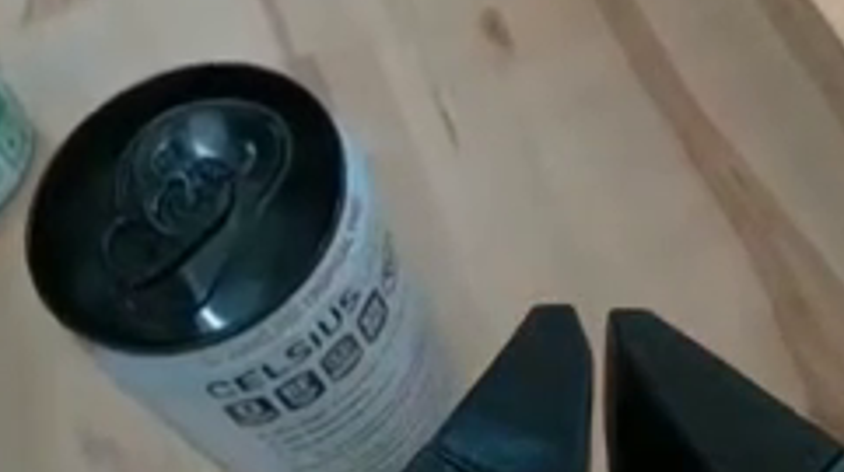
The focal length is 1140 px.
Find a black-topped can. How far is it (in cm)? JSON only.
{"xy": [208, 236], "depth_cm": 18.4}
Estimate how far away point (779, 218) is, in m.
0.34
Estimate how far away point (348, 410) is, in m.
0.20
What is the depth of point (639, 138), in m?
0.36
